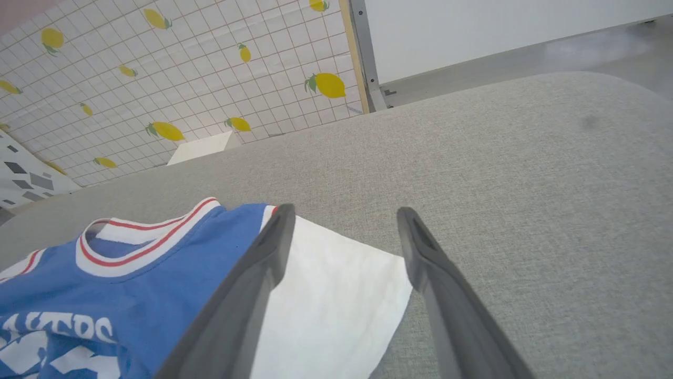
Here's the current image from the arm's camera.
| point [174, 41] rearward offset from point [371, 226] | 19 inches |
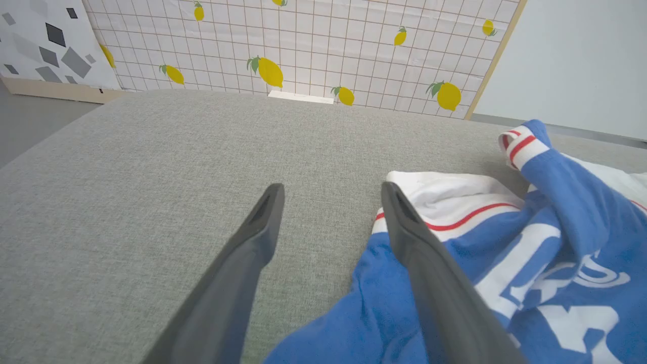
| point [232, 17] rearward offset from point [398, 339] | 23 inches |
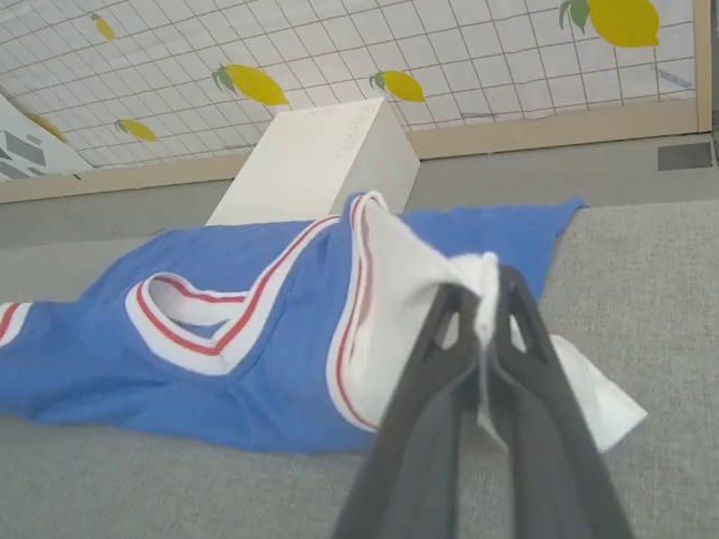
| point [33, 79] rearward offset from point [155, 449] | 32 inches |
